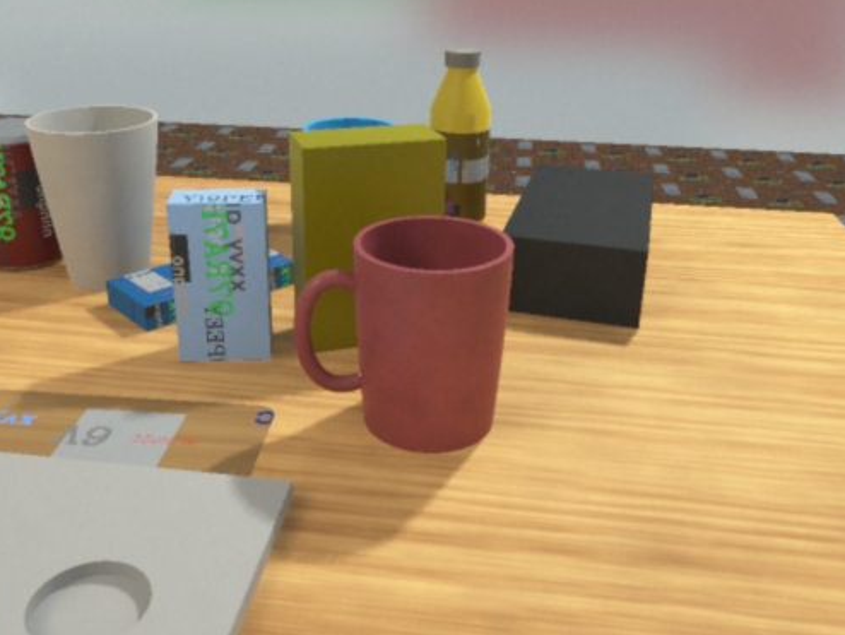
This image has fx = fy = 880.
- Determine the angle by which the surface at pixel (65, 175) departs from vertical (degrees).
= 7
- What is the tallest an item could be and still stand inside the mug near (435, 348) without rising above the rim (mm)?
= 107
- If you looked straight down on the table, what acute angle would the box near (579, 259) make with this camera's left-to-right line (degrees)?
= 75
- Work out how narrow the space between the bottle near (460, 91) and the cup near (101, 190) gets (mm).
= 232
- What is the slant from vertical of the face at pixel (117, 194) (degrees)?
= 8
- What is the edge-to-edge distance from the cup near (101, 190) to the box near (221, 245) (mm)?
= 97
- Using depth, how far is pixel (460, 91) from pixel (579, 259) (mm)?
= 203
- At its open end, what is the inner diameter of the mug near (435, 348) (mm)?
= 79
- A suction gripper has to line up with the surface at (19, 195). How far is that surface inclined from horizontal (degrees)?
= 90
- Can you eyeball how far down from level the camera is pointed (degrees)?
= 26
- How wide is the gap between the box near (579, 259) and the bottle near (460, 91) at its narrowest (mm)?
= 40
